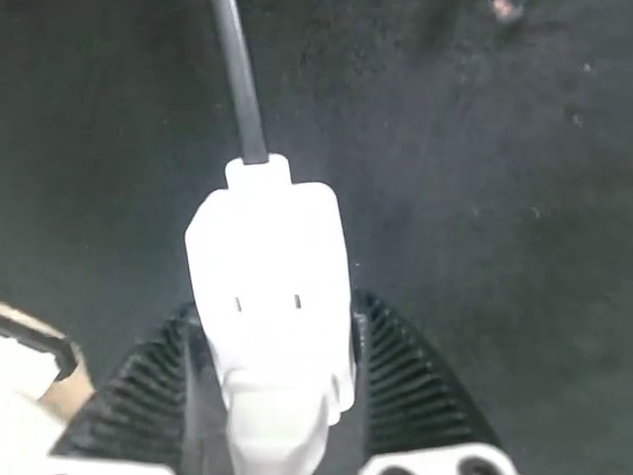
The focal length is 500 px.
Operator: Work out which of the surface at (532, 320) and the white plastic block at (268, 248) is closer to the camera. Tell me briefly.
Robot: The white plastic block at (268, 248), I think.
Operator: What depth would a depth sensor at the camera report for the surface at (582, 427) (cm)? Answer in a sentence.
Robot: It's 20.5 cm away.
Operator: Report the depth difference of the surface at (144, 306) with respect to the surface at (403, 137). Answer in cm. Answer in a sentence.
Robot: The gap is 3.7 cm.
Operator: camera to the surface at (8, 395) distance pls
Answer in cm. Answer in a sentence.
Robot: It's 19.1 cm away.
